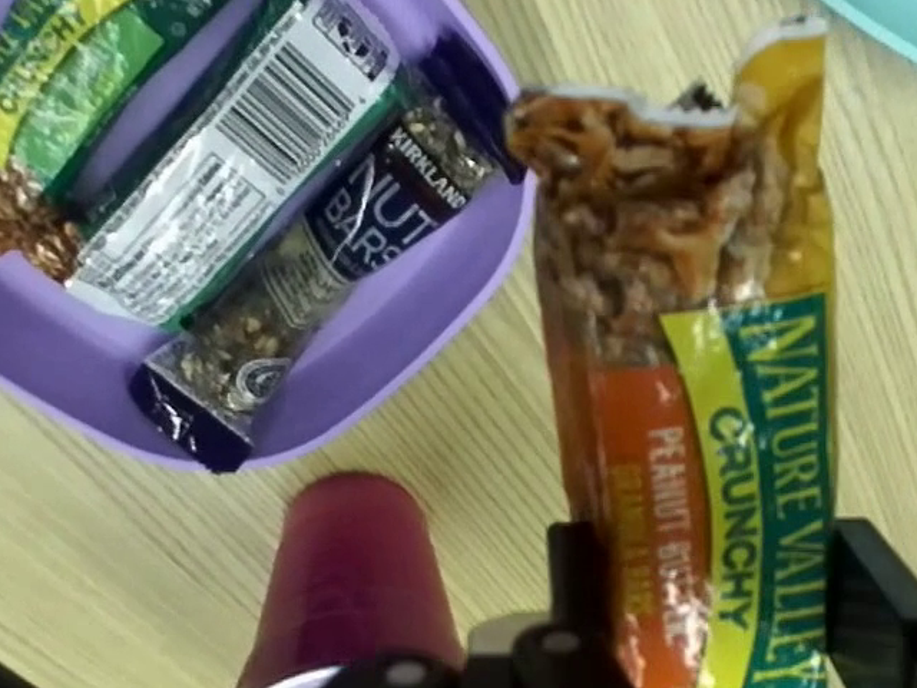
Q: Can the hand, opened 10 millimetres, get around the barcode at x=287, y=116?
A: No.
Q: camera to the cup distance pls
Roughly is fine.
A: 344 millimetres.
